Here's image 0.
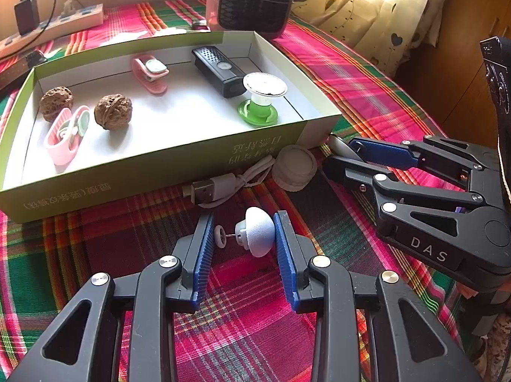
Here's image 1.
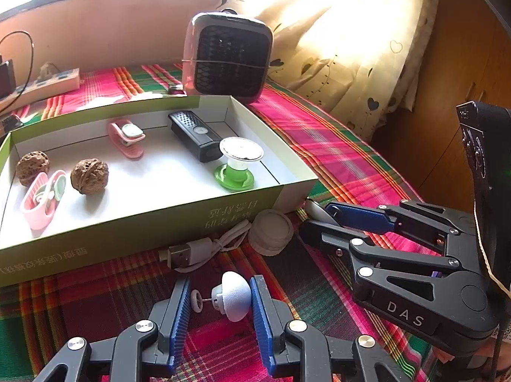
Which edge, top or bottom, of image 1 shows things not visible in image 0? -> top
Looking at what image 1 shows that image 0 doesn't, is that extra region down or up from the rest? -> up
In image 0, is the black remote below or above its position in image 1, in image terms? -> above
